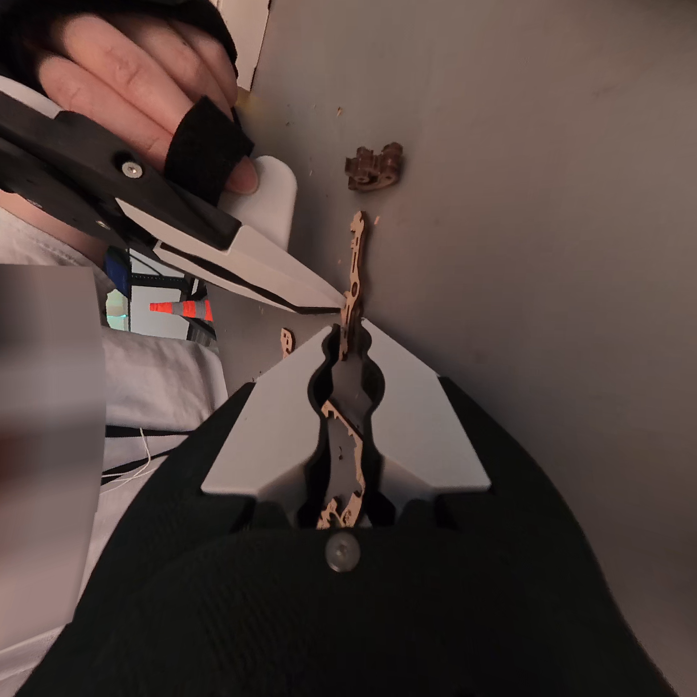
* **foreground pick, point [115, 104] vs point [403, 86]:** point [115, 104]
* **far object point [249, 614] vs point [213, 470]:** point [213, 470]
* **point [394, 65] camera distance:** 131 millimetres
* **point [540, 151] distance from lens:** 87 millimetres
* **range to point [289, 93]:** 210 millimetres
